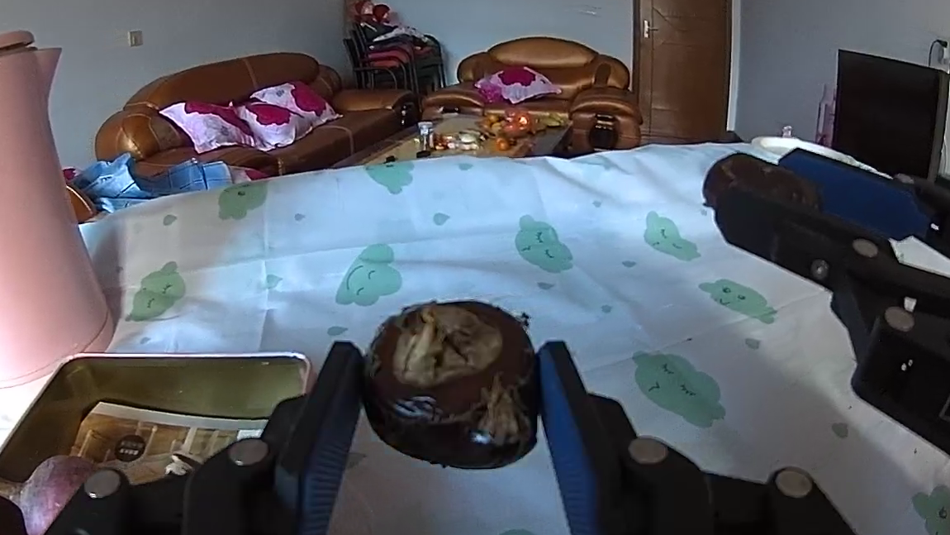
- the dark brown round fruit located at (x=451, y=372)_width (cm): 3.8
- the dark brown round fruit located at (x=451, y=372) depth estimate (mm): 106
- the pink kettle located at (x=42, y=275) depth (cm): 24.6
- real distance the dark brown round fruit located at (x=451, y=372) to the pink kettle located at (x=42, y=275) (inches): 11.6
